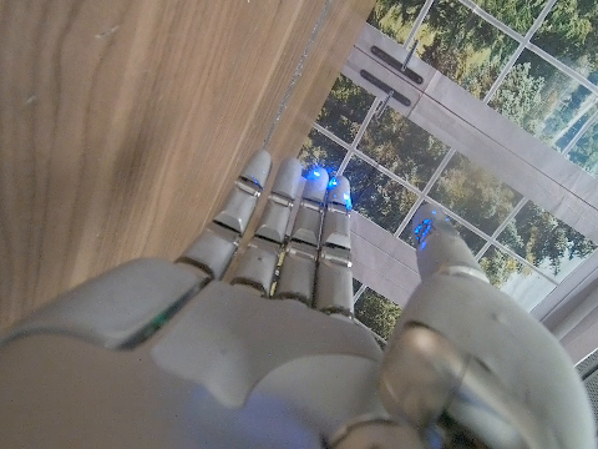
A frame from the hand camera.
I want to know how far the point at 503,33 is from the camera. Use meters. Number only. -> 0.498
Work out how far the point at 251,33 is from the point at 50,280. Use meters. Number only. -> 0.224
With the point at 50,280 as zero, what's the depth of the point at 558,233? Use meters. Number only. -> 0.352
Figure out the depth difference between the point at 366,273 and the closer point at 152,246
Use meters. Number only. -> 0.418
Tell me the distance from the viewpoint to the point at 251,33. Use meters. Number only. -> 0.249
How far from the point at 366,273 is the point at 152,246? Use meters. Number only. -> 0.540
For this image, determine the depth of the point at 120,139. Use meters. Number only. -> 0.192
